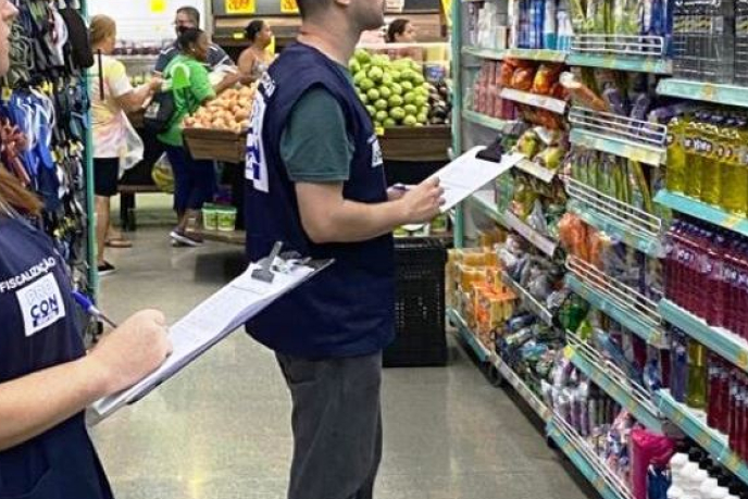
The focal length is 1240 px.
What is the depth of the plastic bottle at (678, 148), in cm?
343.9
